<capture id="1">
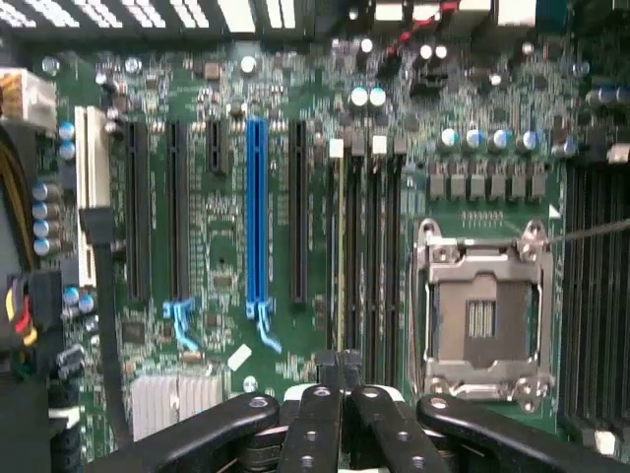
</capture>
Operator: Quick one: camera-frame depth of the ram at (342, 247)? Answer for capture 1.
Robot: 198 millimeters
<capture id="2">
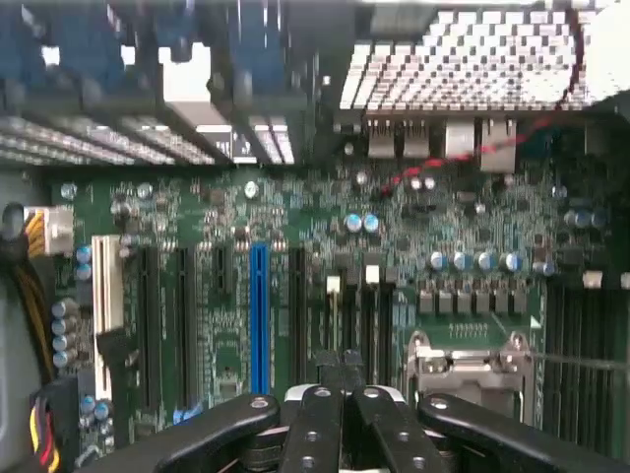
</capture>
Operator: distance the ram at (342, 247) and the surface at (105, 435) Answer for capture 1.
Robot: 162 millimeters
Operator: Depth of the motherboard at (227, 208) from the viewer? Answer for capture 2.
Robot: 213 millimeters
